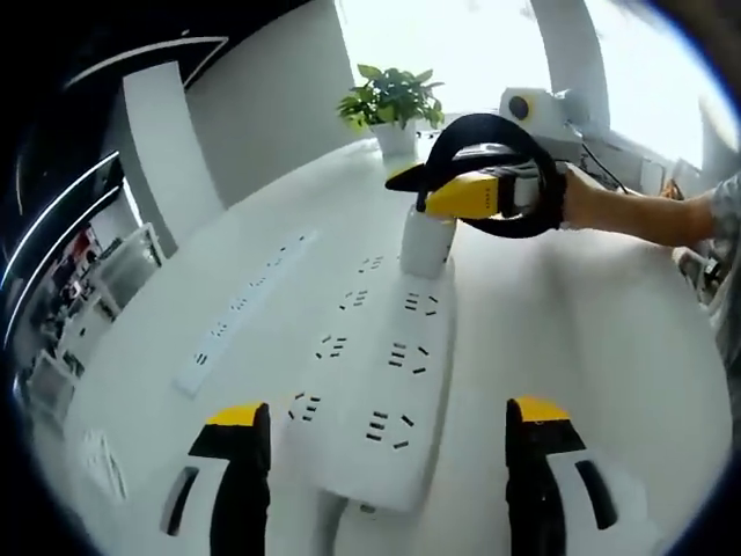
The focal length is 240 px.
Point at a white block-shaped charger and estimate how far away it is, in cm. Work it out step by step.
Pixel: (426, 241)
Endpoints: (403, 237), (448, 251)
Span in the image = √((448 - 403)² + (251 - 237)²) = 47 px
True span ≈ 3.4 cm
Depth = focal length · true span / span in the image = 240 · 3.4 / 47 = 17.4 cm
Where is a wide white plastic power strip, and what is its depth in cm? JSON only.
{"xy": [382, 401], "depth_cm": 12.0}
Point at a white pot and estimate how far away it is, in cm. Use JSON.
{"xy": [396, 140], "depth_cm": 71.1}
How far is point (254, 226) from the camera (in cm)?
49.1
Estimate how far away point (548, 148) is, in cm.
14.0
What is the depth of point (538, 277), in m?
0.205
